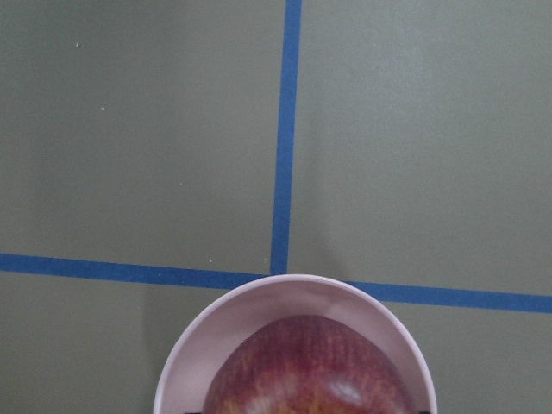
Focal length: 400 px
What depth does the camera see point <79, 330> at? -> 225 mm
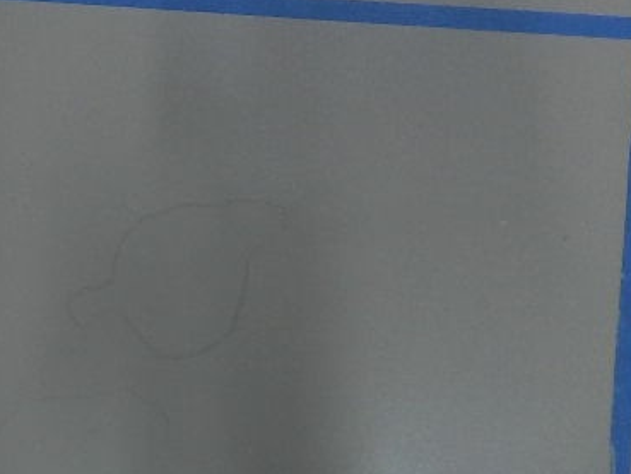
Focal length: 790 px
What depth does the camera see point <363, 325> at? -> 358 mm
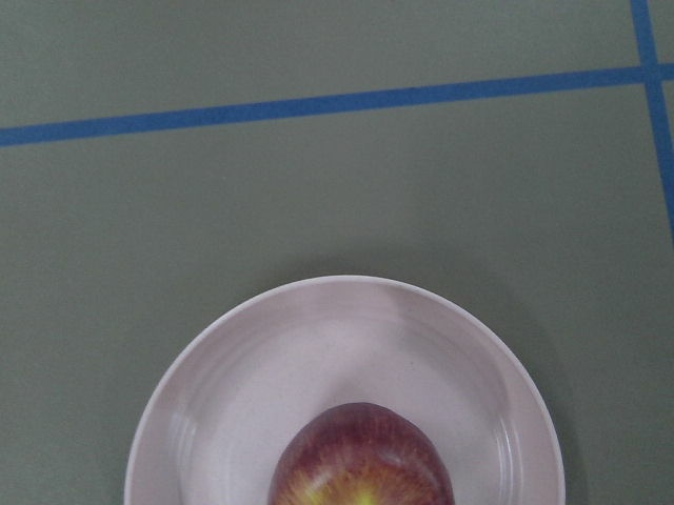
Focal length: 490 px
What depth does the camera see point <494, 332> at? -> 259 mm
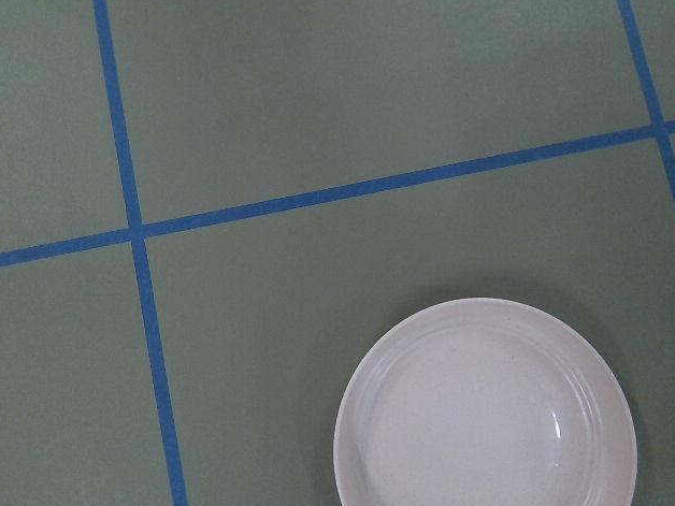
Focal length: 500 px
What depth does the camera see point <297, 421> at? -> 356 mm
